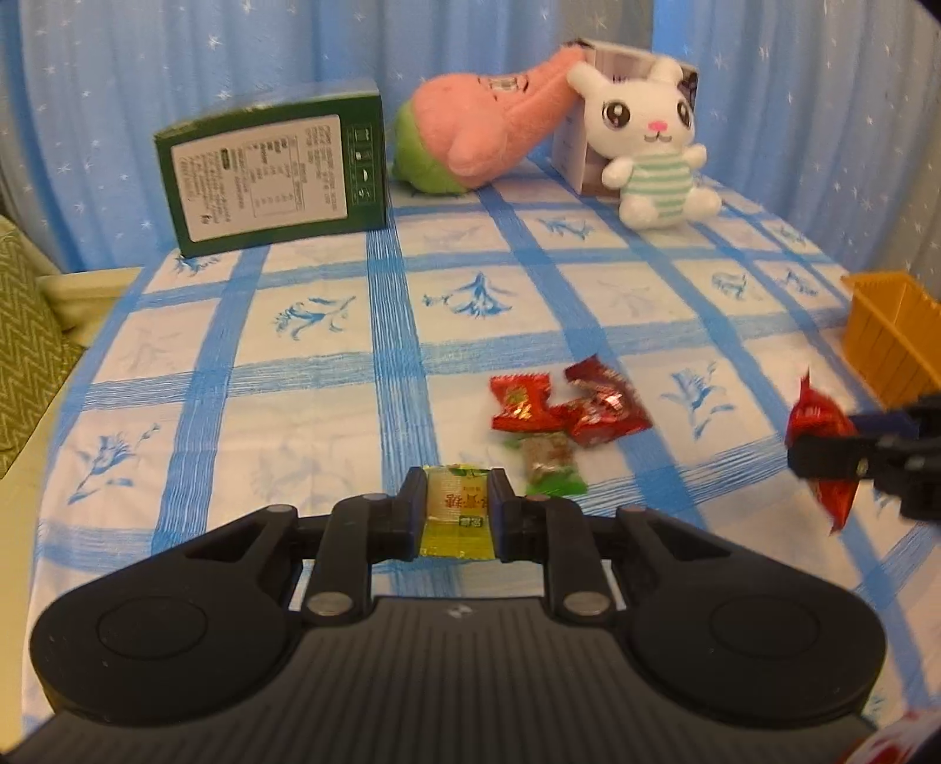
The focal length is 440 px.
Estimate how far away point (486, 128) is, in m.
0.385
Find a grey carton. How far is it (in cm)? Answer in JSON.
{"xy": [612, 65], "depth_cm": 37.4}
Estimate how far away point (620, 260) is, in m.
0.365
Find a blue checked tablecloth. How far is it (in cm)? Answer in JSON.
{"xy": [318, 377], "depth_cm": 25.1}
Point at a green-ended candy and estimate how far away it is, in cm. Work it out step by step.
Pixel: (550, 465)
Endpoints: (524, 470), (576, 462)
Apparent span = √((576 − 524)² + (470 − 462)²) = 53 px
Physical span ≈ 2.5 cm
Depth = focal length × physical span / apparent span = 440 × 2.5 / 53 = 20.8 cm
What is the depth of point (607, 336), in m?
0.285
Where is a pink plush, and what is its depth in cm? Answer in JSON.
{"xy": [489, 130], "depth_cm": 38.5}
